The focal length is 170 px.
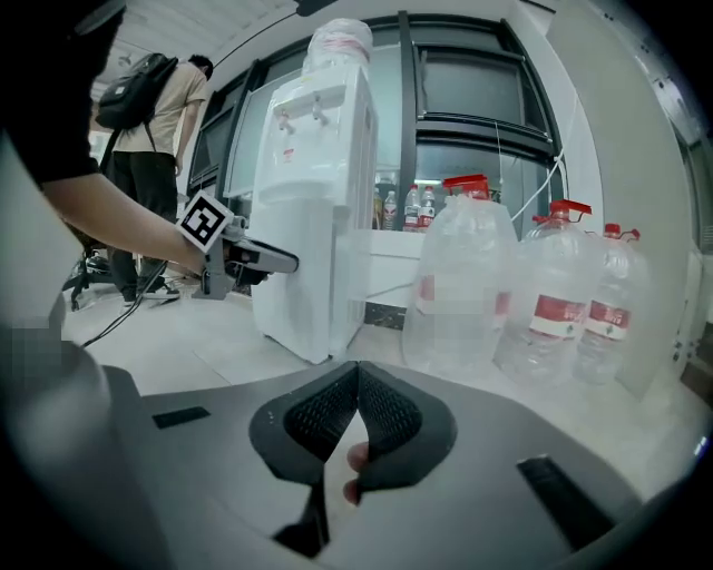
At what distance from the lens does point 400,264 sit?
59.3 cm

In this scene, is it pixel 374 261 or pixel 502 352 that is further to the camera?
pixel 374 261

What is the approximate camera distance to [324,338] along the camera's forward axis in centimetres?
36.2

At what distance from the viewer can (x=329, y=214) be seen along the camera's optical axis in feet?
1.035

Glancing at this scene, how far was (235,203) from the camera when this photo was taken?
1370mm

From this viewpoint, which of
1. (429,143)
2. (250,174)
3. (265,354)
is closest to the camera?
(265,354)

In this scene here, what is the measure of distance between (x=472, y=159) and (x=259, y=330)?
52.24 inches

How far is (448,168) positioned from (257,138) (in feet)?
5.201

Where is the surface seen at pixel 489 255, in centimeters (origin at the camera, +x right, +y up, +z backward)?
(27.0, 5.0, -29.5)

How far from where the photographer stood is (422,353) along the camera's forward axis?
39.5 cm

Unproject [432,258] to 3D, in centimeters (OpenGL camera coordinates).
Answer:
(18.0, 5.1, -38.9)

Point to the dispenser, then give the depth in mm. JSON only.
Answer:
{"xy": [313, 224], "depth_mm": 303}

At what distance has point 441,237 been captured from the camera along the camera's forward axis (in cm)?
36.0

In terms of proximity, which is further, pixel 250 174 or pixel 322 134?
pixel 250 174

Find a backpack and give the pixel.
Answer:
(134,94)

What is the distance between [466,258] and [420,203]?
44.1cm

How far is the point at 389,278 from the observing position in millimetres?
611

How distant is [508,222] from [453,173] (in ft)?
2.381

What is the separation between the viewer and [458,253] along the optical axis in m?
0.333
